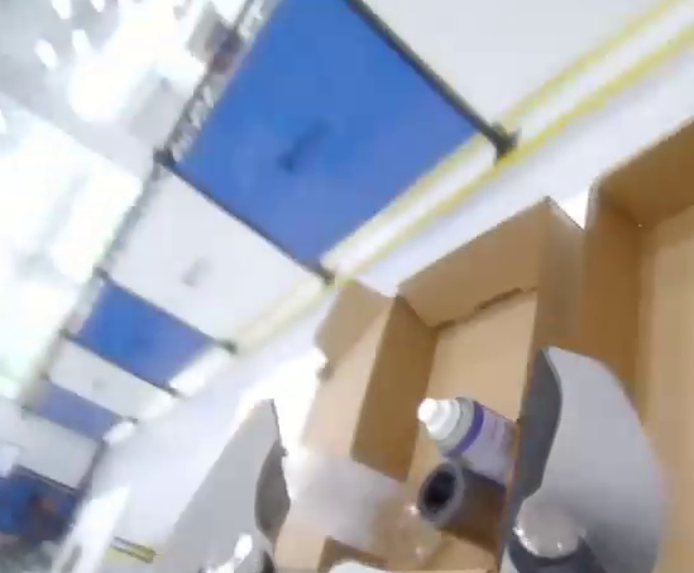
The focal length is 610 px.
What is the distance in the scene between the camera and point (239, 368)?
13.926 ft

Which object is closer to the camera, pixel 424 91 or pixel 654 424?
pixel 654 424

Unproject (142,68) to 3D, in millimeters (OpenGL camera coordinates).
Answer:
(-1046, 1081, -3424)

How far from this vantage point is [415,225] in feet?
10.129

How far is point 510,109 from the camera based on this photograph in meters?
2.702

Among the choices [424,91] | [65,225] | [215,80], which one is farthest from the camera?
[65,225]

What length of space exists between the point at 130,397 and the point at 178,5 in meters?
3.323

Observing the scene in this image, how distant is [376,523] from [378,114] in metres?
2.634

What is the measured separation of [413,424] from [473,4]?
2.176 meters

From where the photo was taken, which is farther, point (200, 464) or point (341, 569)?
point (200, 464)

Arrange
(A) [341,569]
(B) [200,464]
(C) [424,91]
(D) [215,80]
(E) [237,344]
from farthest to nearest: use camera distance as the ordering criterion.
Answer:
(E) [237,344] → (B) [200,464] → (D) [215,80] → (C) [424,91] → (A) [341,569]

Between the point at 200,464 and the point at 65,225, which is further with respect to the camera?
the point at 65,225

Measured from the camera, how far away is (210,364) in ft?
16.080

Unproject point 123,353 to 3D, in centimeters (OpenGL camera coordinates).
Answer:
(-182.9, -54.7, -503.7)

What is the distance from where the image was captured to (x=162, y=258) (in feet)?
13.519

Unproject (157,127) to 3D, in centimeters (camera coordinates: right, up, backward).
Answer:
(-102.3, 82.9, -355.4)

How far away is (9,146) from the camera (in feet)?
13.069

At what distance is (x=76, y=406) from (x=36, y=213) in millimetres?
1859

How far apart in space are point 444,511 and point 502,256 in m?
0.253

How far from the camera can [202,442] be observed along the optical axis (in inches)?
159.24

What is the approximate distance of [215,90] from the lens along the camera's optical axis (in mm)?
3062

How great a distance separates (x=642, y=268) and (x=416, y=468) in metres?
0.276

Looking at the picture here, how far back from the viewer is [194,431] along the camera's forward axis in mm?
4326
